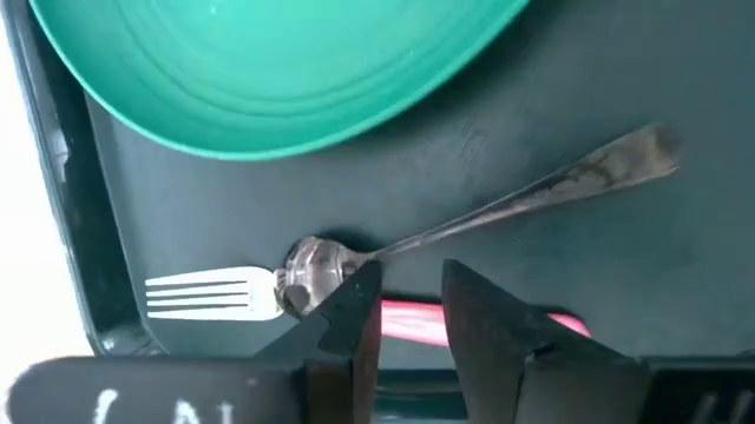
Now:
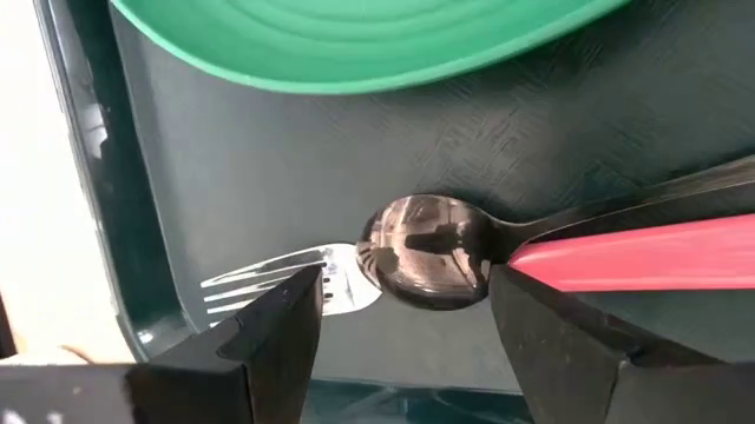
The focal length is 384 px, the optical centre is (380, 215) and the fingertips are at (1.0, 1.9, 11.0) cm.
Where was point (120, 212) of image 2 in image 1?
[88, 240]
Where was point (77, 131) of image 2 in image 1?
[47, 158]
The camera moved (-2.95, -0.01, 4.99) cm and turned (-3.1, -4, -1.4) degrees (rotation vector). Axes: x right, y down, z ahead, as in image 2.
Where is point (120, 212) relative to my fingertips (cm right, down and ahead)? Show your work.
In image 1: (88, 240)
Lens distortion: small
With the camera's turn undone = (88, 240) rotated by (3.1, 4, 1.4) degrees = (128, 212)
Disparity in x = 128 - 120 = 8 px, too small to triangulate
Depth by eye ~ 18.3 cm
Right of the camera ~ -12.6 cm
Down from the camera ~ -0.2 cm
From the fingertips = (right, down, depth) - fingertips = (-12.6, -0.2, 18.3) - (1.0, 1.9, 11.0) = (-13.6, -2.1, 7.3) cm
Between the fingers? no
